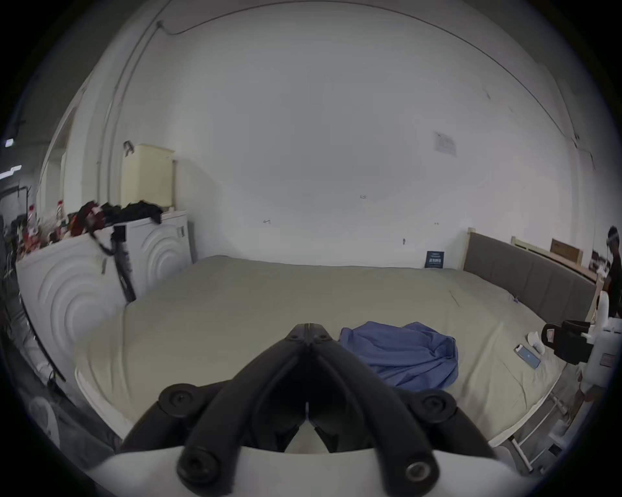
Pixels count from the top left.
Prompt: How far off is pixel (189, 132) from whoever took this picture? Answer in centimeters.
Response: 105.4 centimeters

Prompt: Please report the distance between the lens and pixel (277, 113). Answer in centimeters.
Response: 102.1 centimeters

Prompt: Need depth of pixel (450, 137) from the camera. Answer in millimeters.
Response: 981 millimeters

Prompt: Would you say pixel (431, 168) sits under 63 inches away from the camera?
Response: yes

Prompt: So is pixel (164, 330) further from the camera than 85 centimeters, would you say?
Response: no

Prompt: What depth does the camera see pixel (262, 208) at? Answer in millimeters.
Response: 1199 millimeters

